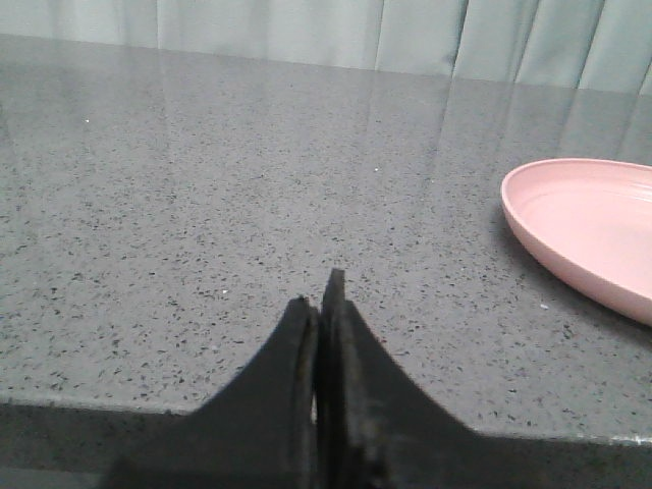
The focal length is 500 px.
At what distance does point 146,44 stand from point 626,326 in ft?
2.333

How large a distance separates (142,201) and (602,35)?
70.5 centimetres

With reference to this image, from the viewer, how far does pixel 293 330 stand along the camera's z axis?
10.2cm

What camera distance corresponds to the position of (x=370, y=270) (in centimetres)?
26.7

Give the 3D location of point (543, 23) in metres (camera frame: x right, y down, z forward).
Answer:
(0.308, -0.282, 0.717)

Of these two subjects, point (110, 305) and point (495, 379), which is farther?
point (110, 305)

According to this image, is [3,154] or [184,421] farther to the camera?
[3,154]

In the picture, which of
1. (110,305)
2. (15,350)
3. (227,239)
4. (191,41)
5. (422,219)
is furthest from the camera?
(191,41)

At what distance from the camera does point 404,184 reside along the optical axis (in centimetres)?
37.5

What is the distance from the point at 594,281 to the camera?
0.774ft

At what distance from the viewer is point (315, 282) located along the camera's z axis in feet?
0.832

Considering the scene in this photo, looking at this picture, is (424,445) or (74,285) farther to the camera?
(74,285)

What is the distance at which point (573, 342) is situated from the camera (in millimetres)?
230

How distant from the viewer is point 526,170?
1.142ft

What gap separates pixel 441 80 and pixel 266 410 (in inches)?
27.77

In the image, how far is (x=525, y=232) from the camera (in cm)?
27.6

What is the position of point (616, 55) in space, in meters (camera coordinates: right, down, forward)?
(0.424, -0.244, 0.737)

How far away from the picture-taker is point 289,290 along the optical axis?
0.246 meters

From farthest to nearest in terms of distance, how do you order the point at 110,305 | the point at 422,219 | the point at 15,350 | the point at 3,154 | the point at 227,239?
the point at 3,154, the point at 422,219, the point at 227,239, the point at 110,305, the point at 15,350

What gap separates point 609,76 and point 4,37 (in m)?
0.882

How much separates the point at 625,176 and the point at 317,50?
0.489m

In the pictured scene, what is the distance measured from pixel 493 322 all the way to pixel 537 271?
6.2 centimetres

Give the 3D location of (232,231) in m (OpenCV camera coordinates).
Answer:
(-0.055, 0.006, 0.291)
